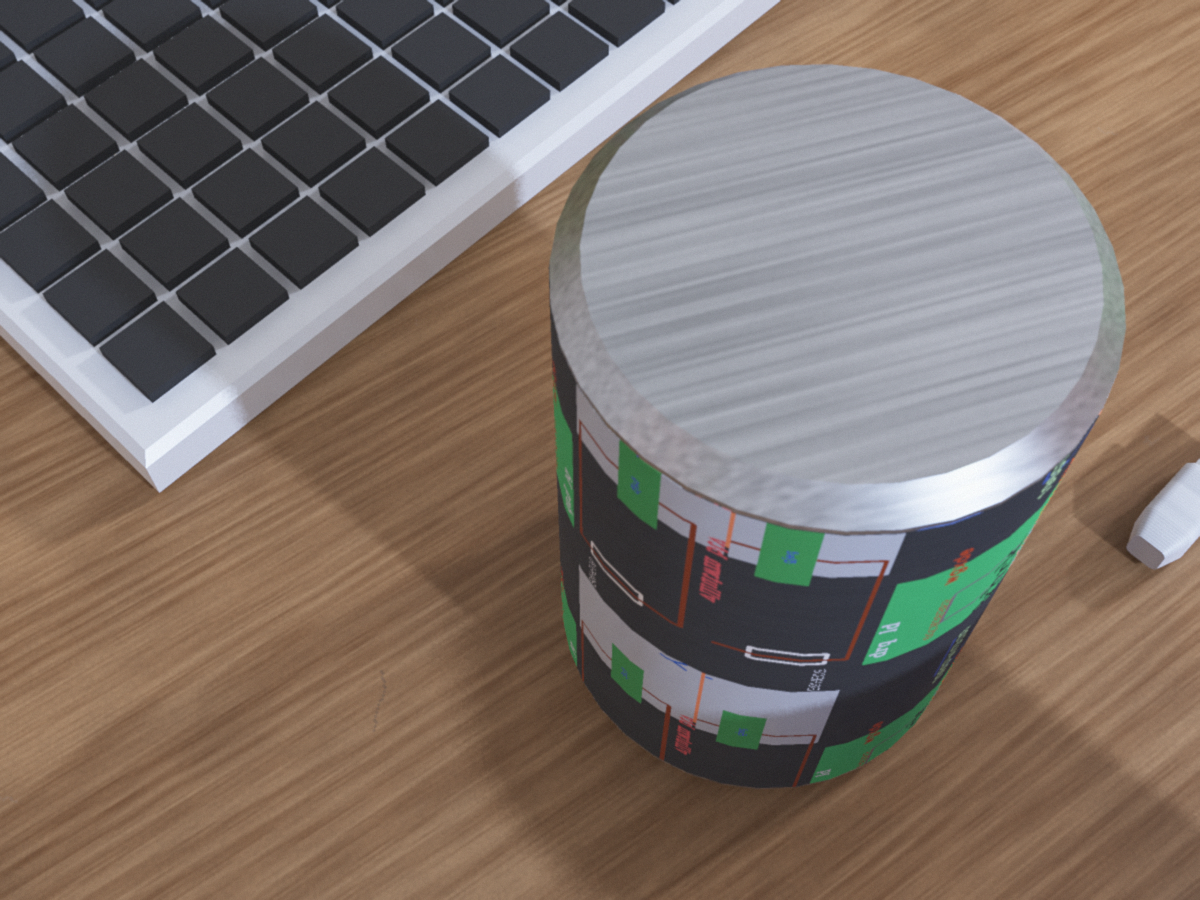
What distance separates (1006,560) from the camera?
20.0 cm

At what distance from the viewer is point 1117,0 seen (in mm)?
361

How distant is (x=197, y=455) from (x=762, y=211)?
14.8 centimetres

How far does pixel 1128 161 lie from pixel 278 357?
0.649ft

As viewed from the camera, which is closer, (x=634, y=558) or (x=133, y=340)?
(x=634, y=558)

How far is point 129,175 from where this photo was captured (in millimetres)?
310

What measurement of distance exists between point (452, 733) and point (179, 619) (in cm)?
5.8

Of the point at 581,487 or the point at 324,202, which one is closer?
the point at 581,487

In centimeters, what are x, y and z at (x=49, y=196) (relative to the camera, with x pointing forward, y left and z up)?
(31.0, 11.8, 5.4)

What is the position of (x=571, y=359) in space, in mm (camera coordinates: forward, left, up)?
(180, 4, 11)

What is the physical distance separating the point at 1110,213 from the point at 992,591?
0.149 metres

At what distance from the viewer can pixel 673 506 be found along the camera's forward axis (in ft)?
0.584

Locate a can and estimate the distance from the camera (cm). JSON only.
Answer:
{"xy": [810, 406], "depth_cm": 17.3}

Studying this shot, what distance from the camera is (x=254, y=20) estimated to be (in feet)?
1.091

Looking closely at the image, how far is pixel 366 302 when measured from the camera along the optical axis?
302mm

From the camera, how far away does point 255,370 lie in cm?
28.9

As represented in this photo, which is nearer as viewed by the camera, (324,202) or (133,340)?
(133,340)

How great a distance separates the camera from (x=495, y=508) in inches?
11.40
